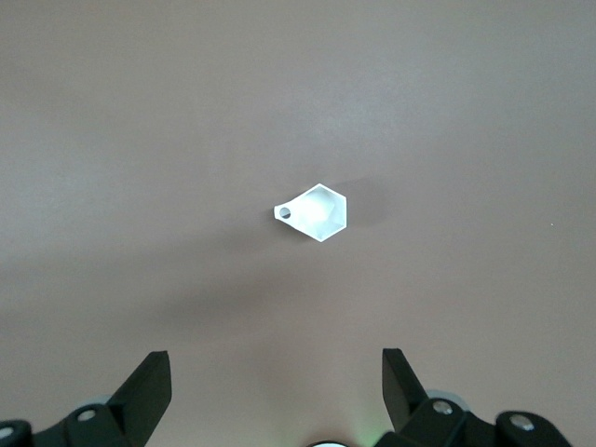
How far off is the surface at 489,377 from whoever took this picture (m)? The camera is 0.678 meters from the surface at 489,377.
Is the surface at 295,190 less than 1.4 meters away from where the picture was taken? yes
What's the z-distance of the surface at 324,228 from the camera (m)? It's roughly 0.626 meters from the lens.
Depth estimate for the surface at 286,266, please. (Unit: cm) About 65.1 centimeters from the camera.
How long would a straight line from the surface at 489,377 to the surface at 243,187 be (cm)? Roughly 58.1 centimeters.
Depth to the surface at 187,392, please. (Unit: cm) 69.9 centimeters or so.
